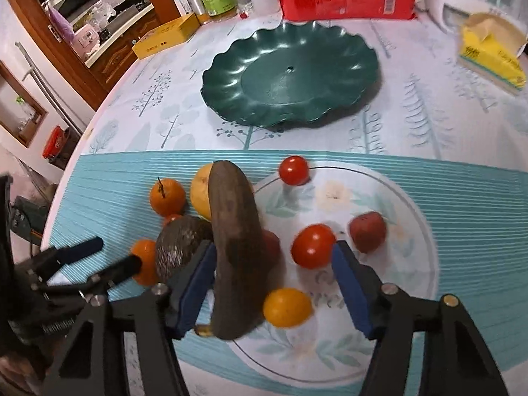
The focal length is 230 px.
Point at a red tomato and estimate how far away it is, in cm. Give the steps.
Location: (312, 245)
Opposite edges: (306, 268), (319, 223)
Apparent size = sqrt((319 - 306)**2 + (268 - 223)**2) = 47 px
Actual size ~ 3.5 cm
Distance from the camera = focal length * actual size / apparent size = 230 * 3.5 / 47 = 17.1 cm
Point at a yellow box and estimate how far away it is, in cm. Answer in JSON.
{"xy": [166, 36], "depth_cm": 43.5}
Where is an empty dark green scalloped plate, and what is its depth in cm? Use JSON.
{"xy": [291, 79], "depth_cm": 27.5}
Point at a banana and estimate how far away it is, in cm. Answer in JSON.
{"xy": [236, 248], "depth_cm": 13.5}
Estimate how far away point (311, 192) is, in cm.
20.5
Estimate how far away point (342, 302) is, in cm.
15.6
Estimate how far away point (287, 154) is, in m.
0.229
